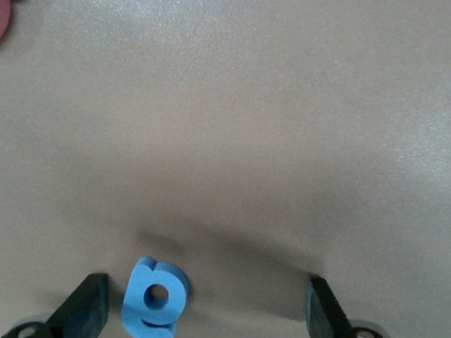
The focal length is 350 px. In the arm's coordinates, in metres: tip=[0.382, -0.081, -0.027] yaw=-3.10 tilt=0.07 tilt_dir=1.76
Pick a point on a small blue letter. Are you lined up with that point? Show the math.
Small blue letter: at (148, 317)
Going straight down, the gripper lands at: (207, 295)
Error right in the image: about -0.023 m
Error up in the image: about 0.005 m (measured in the arm's xy plane; from this camera angle, the point appears below the landing spot)
Image right, in the arm's axes = (cos(yaw), sin(yaw)) = (cos(-3.10), sin(-3.10)) = (-0.999, -0.042)
Image up, in the arm's axes = (-sin(yaw), cos(yaw)) = (0.042, -0.999)
Move = error right * image right + error up * image up = -0.023 * (-0.999, -0.042) + 0.005 * (0.042, -0.999) = (0.023, -0.004) m
Target = tip + move = (0.382, -0.081) + (0.023, -0.004) = (0.405, -0.085) m
Length of the move = sqrt(0.023^2 + (-0.004)^2) = 0.023 m
Lined up (within 0.02 m)? 0.023 >= 0.02, so no
